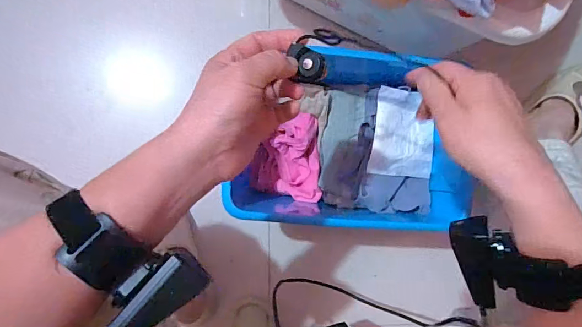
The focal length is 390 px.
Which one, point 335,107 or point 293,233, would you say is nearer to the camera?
point 335,107

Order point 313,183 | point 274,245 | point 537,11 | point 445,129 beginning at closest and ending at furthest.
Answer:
point 445,129 → point 537,11 → point 313,183 → point 274,245

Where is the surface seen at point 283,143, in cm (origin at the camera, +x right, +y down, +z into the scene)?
(-1.3, -3.1, 60.2)

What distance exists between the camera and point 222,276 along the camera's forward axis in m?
0.642

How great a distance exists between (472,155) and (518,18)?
22.2 cm

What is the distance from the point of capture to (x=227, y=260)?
0.644 metres

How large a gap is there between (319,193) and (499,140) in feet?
1.148

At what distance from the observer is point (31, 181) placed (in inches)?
11.07

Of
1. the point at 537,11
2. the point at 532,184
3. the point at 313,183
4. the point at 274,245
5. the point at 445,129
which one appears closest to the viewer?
the point at 532,184

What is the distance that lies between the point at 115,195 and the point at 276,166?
15.34 inches

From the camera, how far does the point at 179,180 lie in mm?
255

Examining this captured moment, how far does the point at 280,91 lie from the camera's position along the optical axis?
0.329m

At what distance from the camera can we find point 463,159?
29.1cm

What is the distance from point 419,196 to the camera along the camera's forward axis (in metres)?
0.564

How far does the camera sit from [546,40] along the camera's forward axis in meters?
0.721

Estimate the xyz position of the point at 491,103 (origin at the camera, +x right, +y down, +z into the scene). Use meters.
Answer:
(0.150, -0.045, 0.288)

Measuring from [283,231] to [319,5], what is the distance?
0.381m

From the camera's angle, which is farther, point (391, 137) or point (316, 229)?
point (316, 229)

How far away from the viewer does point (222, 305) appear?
0.636 m

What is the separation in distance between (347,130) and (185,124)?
0.362 meters

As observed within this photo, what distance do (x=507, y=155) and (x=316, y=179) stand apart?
1.164 feet

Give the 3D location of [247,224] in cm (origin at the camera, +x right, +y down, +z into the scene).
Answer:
(-7.5, 10.4, 65.7)

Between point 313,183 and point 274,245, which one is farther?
point 274,245
